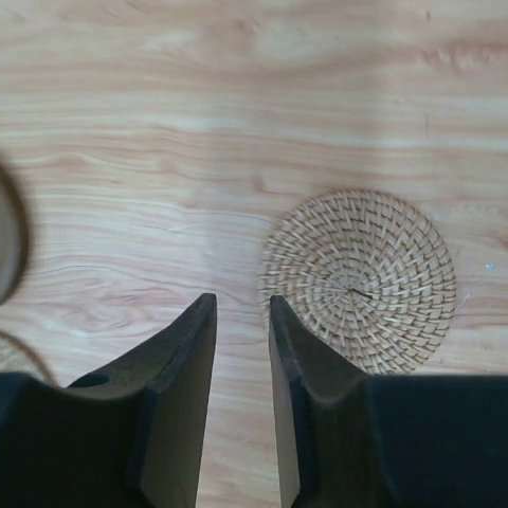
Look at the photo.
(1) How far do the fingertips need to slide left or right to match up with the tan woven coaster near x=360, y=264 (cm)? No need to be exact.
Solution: Right: 6 centimetres.
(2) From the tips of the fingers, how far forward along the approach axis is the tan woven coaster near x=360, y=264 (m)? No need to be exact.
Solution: Around 0.05 metres.
